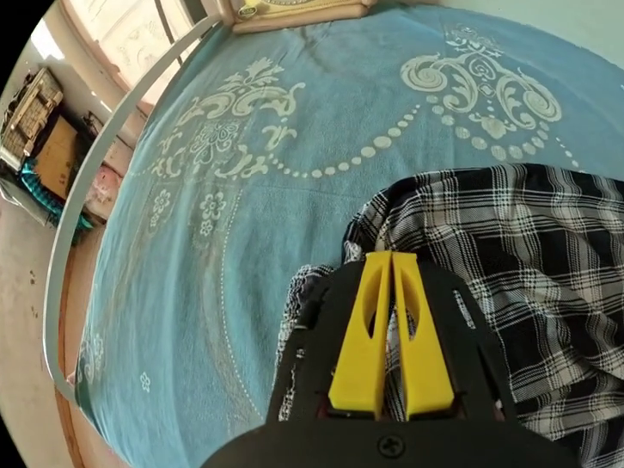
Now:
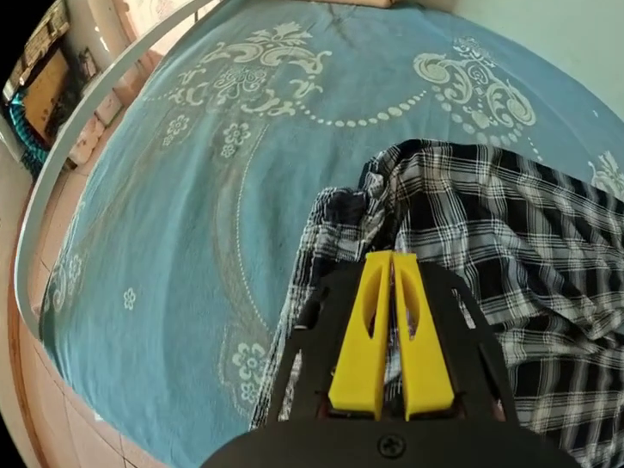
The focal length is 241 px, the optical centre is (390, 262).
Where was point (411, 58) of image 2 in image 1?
[397, 67]
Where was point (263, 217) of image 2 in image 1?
[246, 304]
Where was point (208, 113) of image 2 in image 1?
[186, 185]
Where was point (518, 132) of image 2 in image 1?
[543, 133]
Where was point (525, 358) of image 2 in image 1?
[565, 432]
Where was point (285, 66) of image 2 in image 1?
[257, 113]
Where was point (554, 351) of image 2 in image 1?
[602, 417]
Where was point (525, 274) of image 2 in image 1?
[568, 330]
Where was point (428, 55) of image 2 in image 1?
[418, 59]
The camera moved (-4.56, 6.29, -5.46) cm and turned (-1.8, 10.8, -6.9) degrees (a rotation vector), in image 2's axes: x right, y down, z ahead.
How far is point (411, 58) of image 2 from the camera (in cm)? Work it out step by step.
Same point in image 1: (397, 67)
Lens distortion: too large to triangulate
Estimated depth ≈ 34.0 cm
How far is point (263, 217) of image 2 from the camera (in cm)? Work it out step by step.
Same point in image 1: (246, 304)
Lens distortion: too large to triangulate
Estimated depth ≈ 23.5 cm
